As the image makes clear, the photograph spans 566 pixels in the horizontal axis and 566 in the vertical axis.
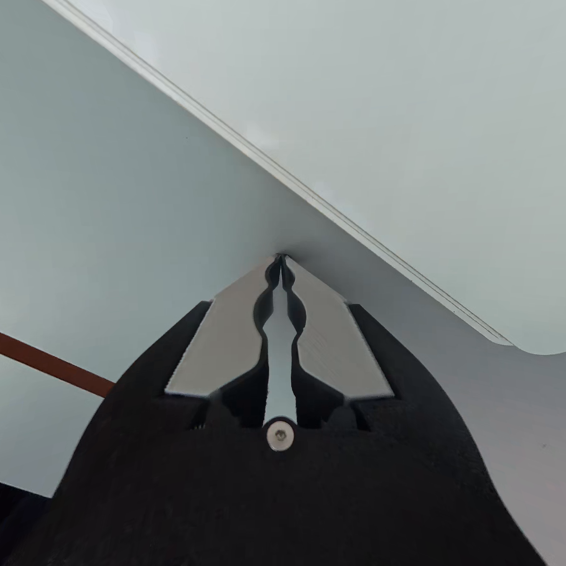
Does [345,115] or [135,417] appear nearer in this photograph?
[135,417]

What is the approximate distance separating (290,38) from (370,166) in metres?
0.068

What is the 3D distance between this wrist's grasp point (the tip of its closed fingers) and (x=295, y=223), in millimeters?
24

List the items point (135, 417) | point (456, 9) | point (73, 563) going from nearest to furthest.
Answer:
point (73, 563), point (135, 417), point (456, 9)

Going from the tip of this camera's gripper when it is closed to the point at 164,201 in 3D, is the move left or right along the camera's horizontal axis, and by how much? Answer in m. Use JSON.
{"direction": "left", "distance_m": 0.070}

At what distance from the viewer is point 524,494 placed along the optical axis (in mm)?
250

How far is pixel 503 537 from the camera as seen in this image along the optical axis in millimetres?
42

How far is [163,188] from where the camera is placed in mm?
137

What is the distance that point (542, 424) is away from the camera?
0.699ft

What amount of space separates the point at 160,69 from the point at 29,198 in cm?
10.6

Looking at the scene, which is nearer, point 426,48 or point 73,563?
point 73,563

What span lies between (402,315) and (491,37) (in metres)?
0.147

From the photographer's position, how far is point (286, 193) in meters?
0.139

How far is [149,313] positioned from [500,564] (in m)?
0.182

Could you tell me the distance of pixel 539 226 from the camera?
0.136 meters

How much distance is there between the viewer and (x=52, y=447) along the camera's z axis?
0.693ft

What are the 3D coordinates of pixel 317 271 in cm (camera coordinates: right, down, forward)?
(2.3, -0.8, 15.7)

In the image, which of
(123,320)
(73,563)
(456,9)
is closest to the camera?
(73,563)

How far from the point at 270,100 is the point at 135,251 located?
0.116 metres

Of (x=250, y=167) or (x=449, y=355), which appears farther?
(x=449, y=355)

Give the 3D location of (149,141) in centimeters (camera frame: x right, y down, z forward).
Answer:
(-7.2, -7.7, 12.8)

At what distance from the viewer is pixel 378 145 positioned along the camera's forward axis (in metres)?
0.122

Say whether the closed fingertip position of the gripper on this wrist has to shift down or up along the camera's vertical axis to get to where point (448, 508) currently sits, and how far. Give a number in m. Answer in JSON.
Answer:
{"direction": "down", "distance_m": 0.054}

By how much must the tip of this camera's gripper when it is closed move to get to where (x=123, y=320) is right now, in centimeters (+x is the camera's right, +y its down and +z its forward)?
(-11.3, 4.1, 1.5)

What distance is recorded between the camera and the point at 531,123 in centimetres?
11.7

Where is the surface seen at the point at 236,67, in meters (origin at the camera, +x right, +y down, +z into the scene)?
(-0.022, -0.102, 0.112)

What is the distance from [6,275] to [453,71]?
27.8 centimetres
